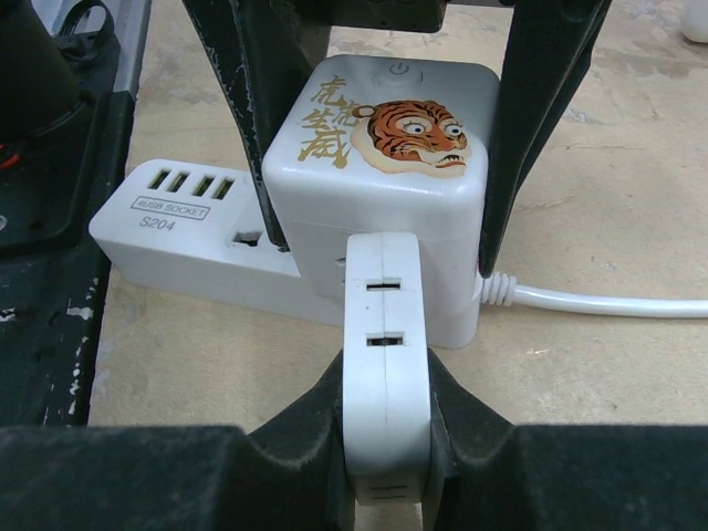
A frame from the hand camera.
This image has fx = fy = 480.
Tell which is farther away: point (x=540, y=397) or point (x=274, y=309).
=> point (x=274, y=309)
Need depth of point (x=144, y=166) from the camera. Give it in centimetres. Just the number.
=> 21.8
How far does point (x=493, y=147) lie from the point of view of this shot? Give it in centimetres. Just the number.
=> 11.7
is point (x=418, y=174) behind point (x=141, y=292) depth-wise
Return a boolean.
=> False
Looking at this photo, what's the depth of point (x=416, y=478)? Give it in centimetres. Just the number.
=> 9.2
If you measured straight from point (x=141, y=292) to point (x=493, y=147) with a ruler, what would you get? Give it in centimetres. Just the number.
=> 16.5
how far is it point (x=144, y=166) to point (x=274, y=309)
Give it in centimetres. Just the number.
=> 8.8
